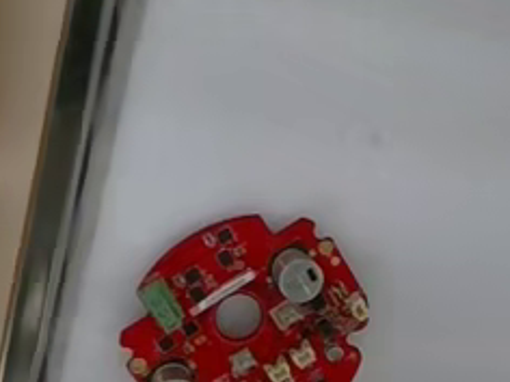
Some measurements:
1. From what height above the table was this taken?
29.8 centimetres
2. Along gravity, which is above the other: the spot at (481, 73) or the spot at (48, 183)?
the spot at (48, 183)
